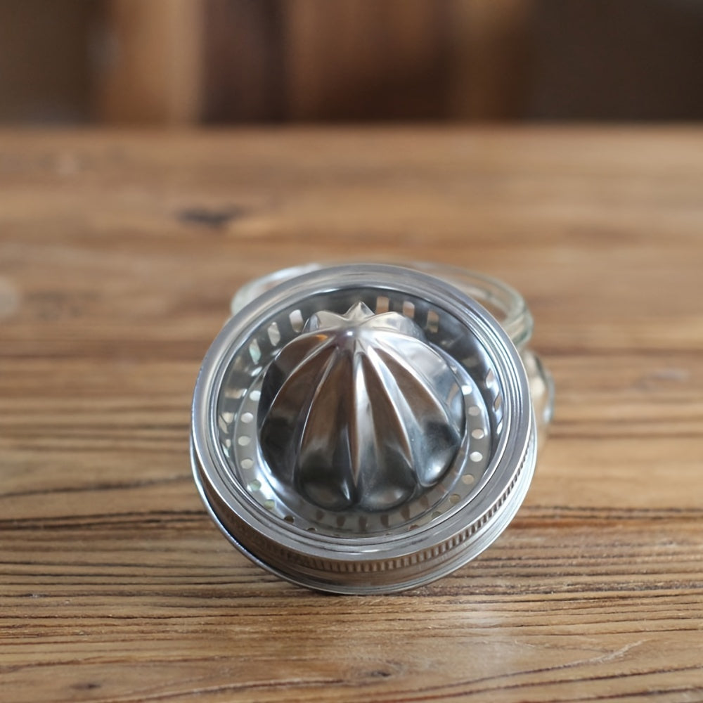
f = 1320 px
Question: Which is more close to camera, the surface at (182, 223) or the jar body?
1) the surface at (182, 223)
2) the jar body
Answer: 2)

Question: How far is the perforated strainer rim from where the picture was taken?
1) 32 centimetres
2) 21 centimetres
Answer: 1)

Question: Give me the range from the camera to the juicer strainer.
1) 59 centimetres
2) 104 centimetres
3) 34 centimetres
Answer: 3)

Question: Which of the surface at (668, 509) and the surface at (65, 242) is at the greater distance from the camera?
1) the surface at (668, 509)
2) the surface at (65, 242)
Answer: 2)

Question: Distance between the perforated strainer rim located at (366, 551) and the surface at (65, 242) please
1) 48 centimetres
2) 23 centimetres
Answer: 2)

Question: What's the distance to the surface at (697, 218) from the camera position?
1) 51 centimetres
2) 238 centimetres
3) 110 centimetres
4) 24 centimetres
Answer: 1)

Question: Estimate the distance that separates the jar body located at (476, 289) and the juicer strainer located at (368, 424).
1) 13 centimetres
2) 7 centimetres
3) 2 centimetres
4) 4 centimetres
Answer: 2)

